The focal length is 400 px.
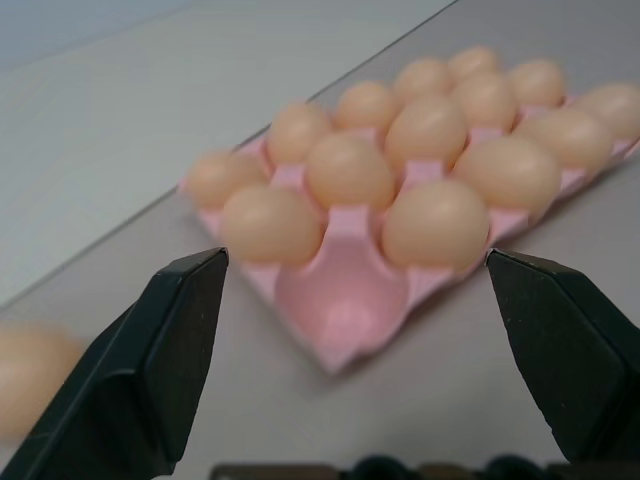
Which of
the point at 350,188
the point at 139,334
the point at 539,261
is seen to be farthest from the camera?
the point at 350,188

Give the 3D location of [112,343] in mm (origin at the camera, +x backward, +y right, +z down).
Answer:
(-63, -34, 17)

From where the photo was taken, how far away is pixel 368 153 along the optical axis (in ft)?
0.592

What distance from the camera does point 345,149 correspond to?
0.582 feet

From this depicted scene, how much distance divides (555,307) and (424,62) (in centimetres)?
21.3

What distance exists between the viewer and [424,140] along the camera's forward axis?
0.191 m

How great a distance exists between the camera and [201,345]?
82 mm

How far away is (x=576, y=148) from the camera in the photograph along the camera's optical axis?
0.578 feet

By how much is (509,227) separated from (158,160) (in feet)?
0.762

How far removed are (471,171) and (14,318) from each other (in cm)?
22.2

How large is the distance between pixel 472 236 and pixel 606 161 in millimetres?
94

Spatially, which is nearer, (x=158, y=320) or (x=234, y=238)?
(x=158, y=320)

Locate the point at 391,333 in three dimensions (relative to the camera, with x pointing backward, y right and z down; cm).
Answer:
(-14.3, 2.6, 3.3)

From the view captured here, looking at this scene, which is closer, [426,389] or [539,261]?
[539,261]

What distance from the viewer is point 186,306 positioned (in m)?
0.074

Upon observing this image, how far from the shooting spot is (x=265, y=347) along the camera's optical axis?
0.539 ft

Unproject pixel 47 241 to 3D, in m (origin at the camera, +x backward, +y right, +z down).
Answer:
(-0.225, -0.157, 0.000)

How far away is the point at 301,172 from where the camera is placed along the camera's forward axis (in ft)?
0.624

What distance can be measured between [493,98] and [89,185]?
258 millimetres

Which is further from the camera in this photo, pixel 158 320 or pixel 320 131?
pixel 320 131

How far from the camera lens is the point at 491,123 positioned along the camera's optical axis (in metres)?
0.210

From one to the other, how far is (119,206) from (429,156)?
186 mm

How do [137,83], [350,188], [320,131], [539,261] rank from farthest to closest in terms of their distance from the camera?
1. [137,83]
2. [320,131]
3. [350,188]
4. [539,261]
